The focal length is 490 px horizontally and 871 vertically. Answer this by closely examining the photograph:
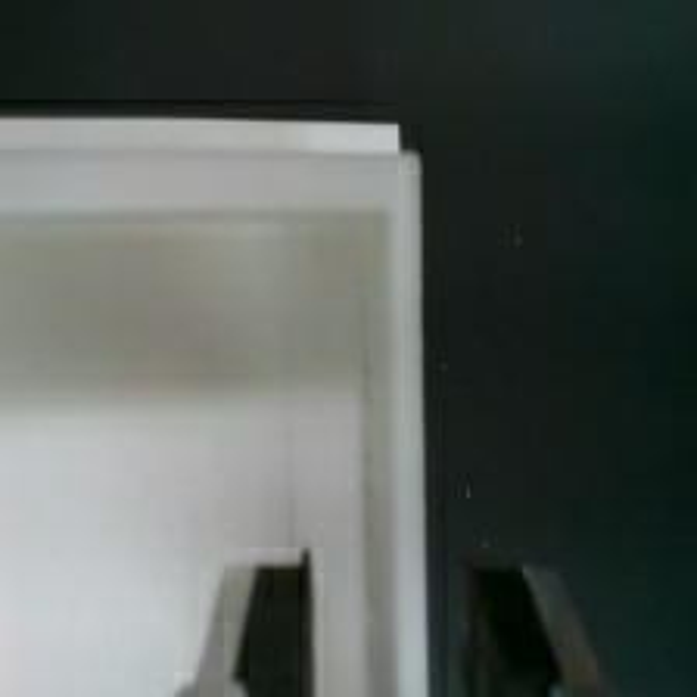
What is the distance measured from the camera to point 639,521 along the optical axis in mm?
210

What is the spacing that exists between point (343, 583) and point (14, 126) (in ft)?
0.450

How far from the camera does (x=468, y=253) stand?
0.639 feet

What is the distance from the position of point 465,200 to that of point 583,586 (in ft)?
0.340

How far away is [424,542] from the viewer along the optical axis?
0.575ft

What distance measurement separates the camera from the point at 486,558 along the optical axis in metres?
0.198

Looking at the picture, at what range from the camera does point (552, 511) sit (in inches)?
7.99

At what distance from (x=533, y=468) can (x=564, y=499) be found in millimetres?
16

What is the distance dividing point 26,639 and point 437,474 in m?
0.150

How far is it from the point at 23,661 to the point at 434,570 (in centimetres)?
14.5

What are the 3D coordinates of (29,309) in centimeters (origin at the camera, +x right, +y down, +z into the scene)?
(-8.9, -0.5, 13.6)

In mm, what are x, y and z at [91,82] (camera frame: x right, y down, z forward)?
(-90, -50, 170)

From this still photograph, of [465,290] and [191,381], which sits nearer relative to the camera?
[191,381]

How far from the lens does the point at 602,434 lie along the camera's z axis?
0.206m

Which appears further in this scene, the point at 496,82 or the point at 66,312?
the point at 496,82

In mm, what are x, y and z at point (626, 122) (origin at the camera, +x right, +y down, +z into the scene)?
(114, -52, 206)

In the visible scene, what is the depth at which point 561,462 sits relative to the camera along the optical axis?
203 mm

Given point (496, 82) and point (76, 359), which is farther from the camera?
point (496, 82)

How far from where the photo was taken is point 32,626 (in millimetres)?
170

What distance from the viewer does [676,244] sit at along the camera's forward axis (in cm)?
21.1
